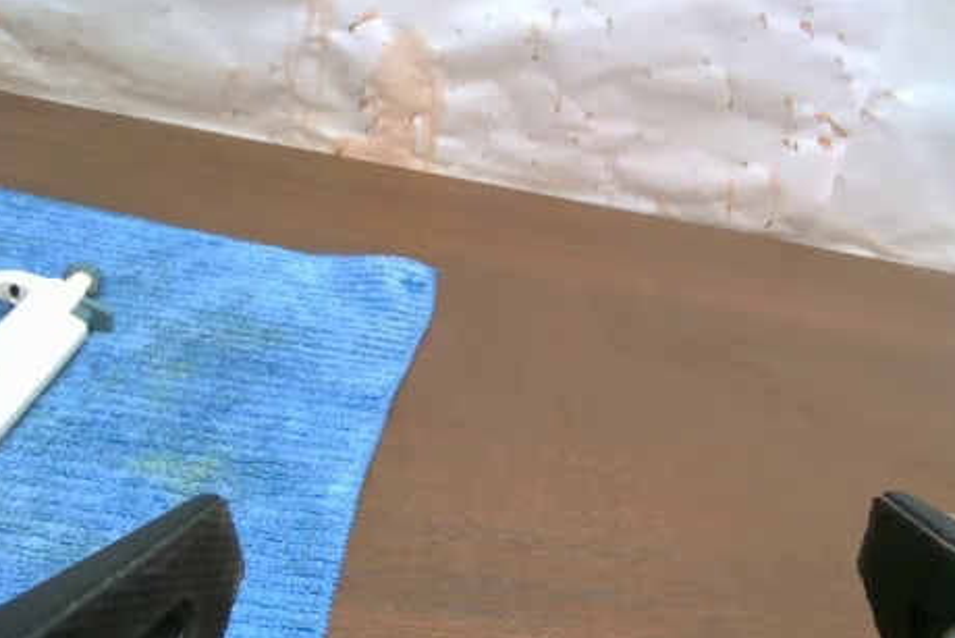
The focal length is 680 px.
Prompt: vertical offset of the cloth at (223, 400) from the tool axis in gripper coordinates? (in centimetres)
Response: Shift 11.9 cm down.

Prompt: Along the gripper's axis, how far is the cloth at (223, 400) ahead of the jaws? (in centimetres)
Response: Roughly 18.7 cm ahead of the tips.

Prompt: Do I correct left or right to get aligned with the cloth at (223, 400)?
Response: Left, that's it.

